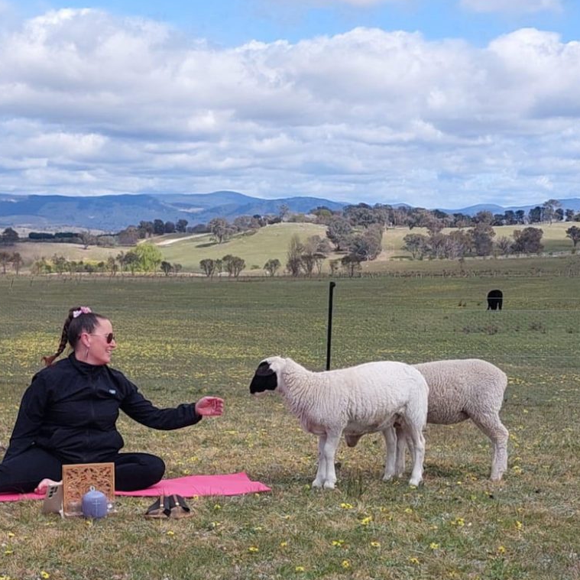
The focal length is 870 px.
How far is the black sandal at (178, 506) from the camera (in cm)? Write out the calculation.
Edges: (164, 498), (191, 514)
True span: about 29.2 cm
Span in the image = sqrt((191 - 164)^2 + (514 - 498)^2) = 31 px
Distance from the camera = focal length * true span / span in the image = 870 * 29.2 / 31 = 819.5 cm
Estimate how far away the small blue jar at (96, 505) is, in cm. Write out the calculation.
Edges: (94, 488), (94, 519)
True span: about 28.2 cm
Span in the image = 519 - 488 = 31 px
Distance from the camera = focal length * true span / span in the image = 870 * 28.2 / 31 = 791.4 cm
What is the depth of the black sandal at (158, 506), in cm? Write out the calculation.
Edges: (145, 512), (169, 512)
True span: about 22.2 cm
Span in the image = 169 - 145 = 24 px
Distance from the camera = focal length * true span / span in the image = 870 * 22.2 / 24 = 804.8 cm
